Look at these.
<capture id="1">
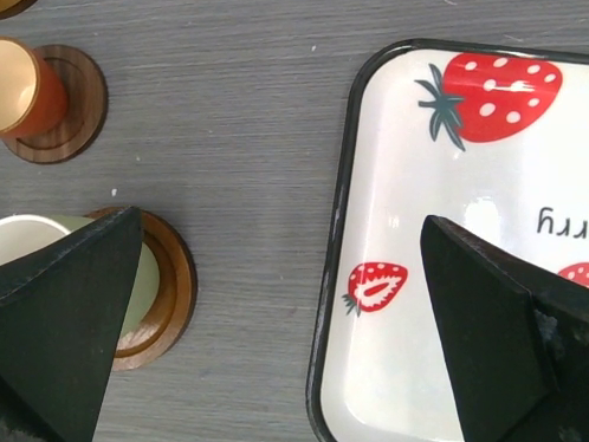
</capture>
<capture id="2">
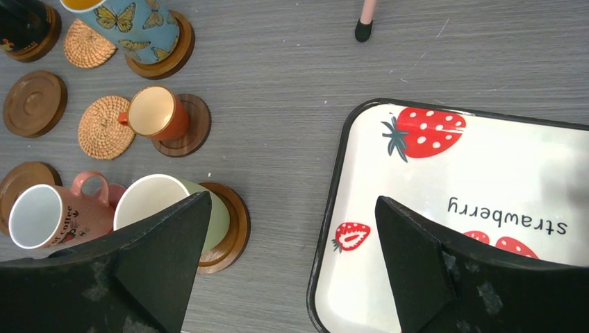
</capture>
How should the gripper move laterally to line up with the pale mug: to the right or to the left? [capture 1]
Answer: left
